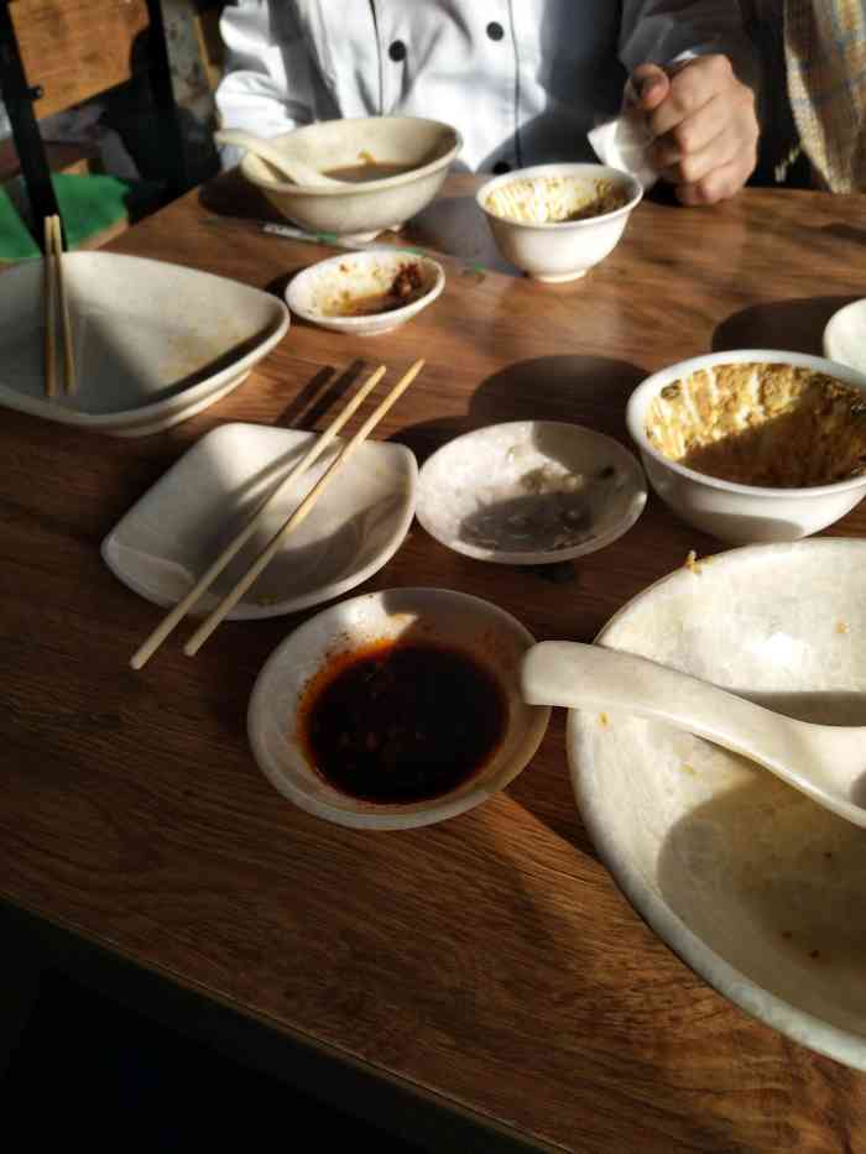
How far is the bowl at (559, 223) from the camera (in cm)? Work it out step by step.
Opposite edges: (476, 196), (643, 196)
Real size ≈ 11.3 cm
Size in the image = 643 - 476 = 167 px
Focal length ≈ 870 px
Depth = focal length · real size / size in the image = 870 · 11.3 / 167 = 58.9 cm
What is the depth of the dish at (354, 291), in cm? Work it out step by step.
Opposite edges: (287, 306), (445, 273)
Real size ≈ 10.6 cm
Size in the image = √((445 - 287)² + (306 - 273)²) = 161 px
Depth = focal length · real size / size in the image = 870 · 10.6 / 161 = 57.3 cm
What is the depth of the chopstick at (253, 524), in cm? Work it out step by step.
Opposite edges: (385, 366), (131, 669)
Real size ≈ 18.4 cm
Size in the image = √((385 - 131)² + (669 - 366)²) = 395 px
Depth = focal length · real size / size in the image = 870 · 18.4 / 395 = 40.5 cm
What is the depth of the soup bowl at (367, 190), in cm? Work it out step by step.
Opposite edges: (239, 168), (461, 147)
Real size ≈ 17.2 cm
Size in the image = √((461 - 239)² + (168 - 147)²) = 223 px
Depth = focal length · real size / size in the image = 870 · 17.2 / 223 = 67.1 cm
